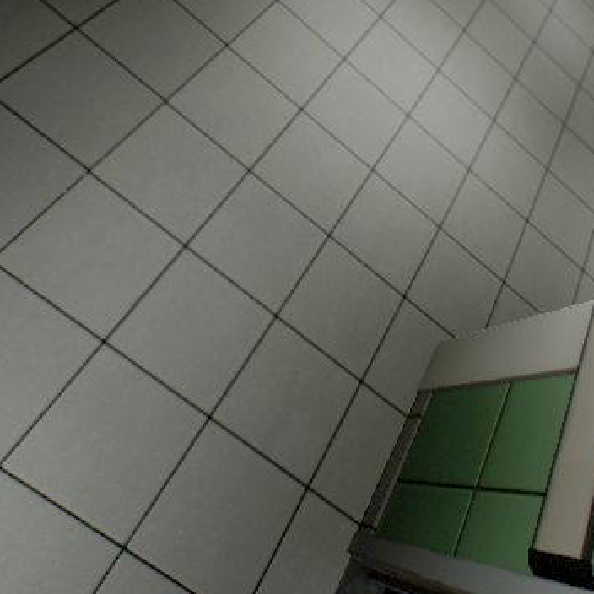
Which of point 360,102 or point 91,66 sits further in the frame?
point 360,102

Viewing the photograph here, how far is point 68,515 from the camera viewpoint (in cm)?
200

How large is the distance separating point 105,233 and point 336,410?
124cm

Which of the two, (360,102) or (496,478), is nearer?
(496,478)

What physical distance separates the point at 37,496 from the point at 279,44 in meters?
2.31

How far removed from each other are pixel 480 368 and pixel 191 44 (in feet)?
6.72

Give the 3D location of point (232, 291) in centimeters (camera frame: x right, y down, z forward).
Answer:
(-28, -4, 239)

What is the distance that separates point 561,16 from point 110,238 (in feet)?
13.0

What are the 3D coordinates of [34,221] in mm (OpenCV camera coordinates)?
(-1006, -304, 2143)

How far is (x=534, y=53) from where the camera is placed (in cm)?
372

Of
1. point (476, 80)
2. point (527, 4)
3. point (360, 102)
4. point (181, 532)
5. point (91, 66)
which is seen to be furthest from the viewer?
point (527, 4)

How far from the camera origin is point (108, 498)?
206 cm

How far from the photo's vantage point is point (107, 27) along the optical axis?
243cm

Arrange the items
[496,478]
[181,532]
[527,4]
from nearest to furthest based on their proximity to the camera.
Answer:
[496,478] < [181,532] < [527,4]

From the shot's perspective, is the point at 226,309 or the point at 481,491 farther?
the point at 226,309

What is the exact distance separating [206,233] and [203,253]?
10 centimetres

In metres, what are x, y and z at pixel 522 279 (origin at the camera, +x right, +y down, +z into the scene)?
(1.33, -0.11, 3.11)

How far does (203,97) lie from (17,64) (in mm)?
780

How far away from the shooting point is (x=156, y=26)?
253 centimetres

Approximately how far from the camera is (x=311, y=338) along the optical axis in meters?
2.49

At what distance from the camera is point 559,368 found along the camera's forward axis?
188 cm

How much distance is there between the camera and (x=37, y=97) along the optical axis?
2243mm

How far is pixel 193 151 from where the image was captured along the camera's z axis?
2.47 metres
